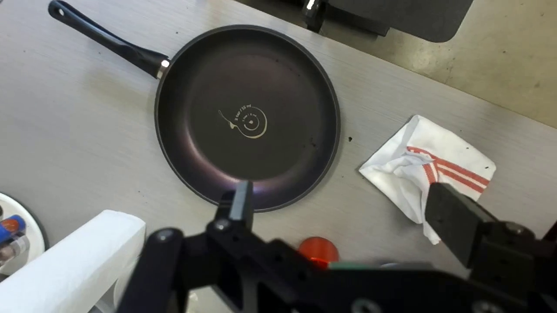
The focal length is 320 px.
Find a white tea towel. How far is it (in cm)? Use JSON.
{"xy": [426, 155], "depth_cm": 50.1}
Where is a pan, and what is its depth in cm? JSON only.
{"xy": [248, 116], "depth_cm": 57.7}
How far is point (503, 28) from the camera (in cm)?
126.9
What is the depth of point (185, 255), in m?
0.102
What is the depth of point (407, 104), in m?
0.524
